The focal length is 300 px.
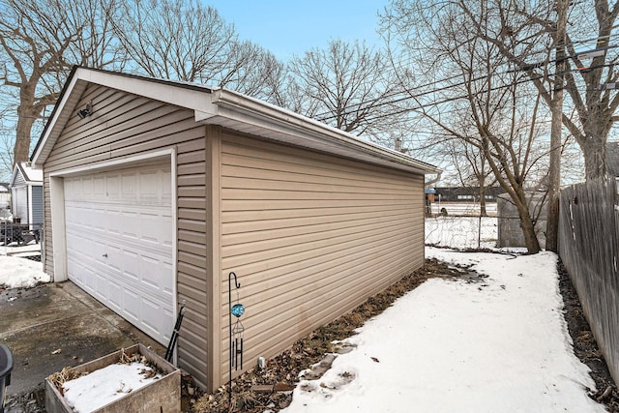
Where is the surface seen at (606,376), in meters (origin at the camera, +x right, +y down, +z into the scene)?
(2.68, 1.53, 2.74)

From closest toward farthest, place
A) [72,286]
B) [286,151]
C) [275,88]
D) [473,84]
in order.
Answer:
[286,151] → [72,286] → [473,84] → [275,88]

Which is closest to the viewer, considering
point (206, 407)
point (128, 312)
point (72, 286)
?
point (206, 407)

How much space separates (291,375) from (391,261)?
3.64 metres

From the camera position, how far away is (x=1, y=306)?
4629 mm

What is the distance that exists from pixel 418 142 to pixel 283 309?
29.5 feet

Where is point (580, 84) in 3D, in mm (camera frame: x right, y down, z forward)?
(7839, -3521, 8805)

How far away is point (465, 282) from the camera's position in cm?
603

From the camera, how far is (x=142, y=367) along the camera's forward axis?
2.53m

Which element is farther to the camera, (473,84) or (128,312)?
(473,84)

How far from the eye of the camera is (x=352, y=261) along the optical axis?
4676 millimetres

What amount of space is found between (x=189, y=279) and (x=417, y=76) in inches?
352

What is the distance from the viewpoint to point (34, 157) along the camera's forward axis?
5945 mm

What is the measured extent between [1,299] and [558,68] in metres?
13.6

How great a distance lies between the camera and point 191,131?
268 centimetres

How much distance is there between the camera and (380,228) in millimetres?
5551

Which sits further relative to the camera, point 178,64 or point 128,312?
point 178,64

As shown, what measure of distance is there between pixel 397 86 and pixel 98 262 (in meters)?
10.1

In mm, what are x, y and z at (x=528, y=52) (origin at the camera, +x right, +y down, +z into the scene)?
(5479, -3846, 7621)

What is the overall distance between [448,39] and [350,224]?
665 cm

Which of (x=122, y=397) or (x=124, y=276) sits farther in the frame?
(x=124, y=276)

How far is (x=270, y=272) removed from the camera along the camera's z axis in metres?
3.15

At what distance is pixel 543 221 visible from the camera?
33.4ft
